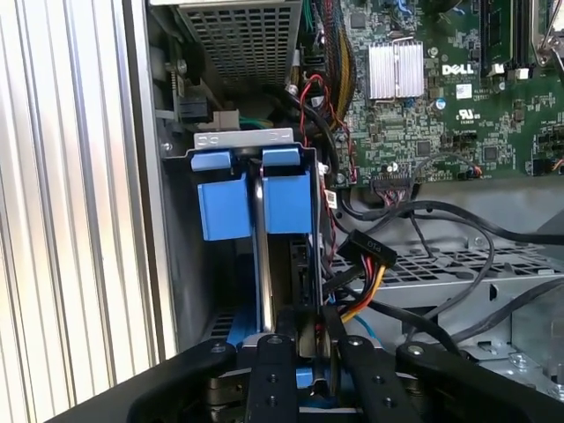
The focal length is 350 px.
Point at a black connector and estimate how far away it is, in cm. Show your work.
Pixel: (359, 244)
Endpoints: (345, 240), (391, 266)
Apparent span = √((391 − 345)² + (266 − 240)²) = 53 px
Physical span ≈ 2.3 cm
Depth = focal length × physical span / apparent span = 350 × 2.3 / 53 = 15.2 cm
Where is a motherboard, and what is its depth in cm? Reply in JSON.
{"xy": [485, 105], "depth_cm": 28.9}
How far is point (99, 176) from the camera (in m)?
0.308
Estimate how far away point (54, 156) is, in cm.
30.5
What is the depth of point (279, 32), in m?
0.171
